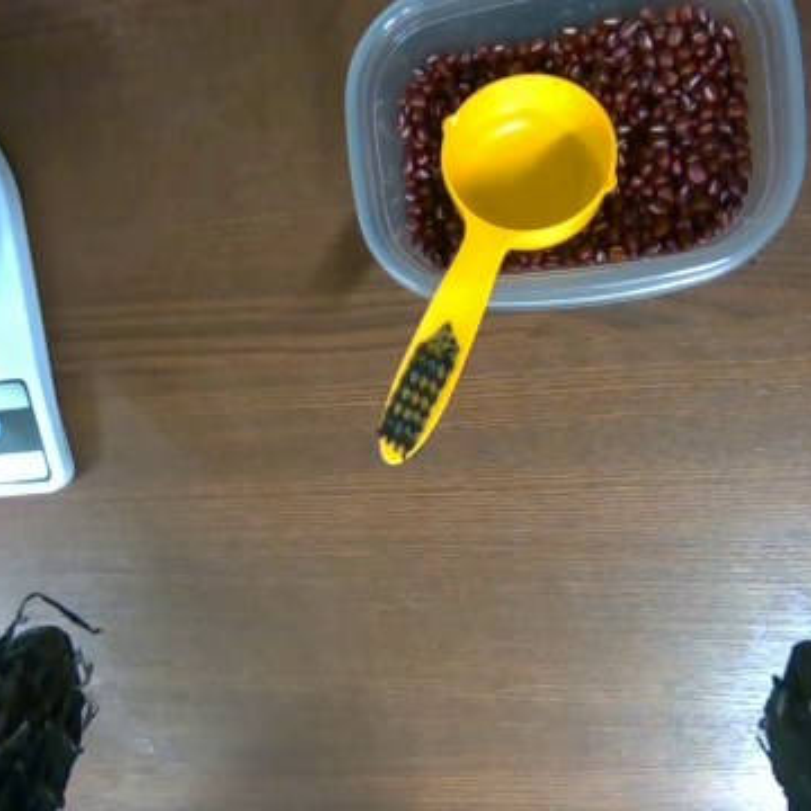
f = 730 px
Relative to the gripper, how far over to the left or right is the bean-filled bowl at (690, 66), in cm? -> right: 9.5
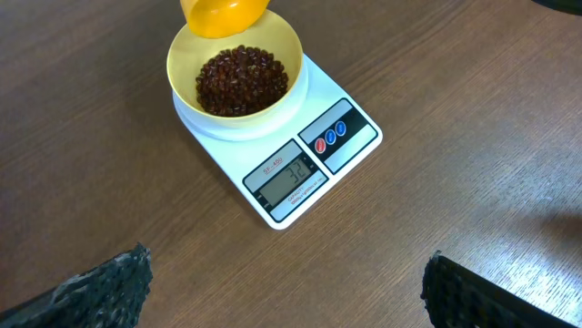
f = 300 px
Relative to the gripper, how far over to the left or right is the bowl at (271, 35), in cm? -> left: 1.9
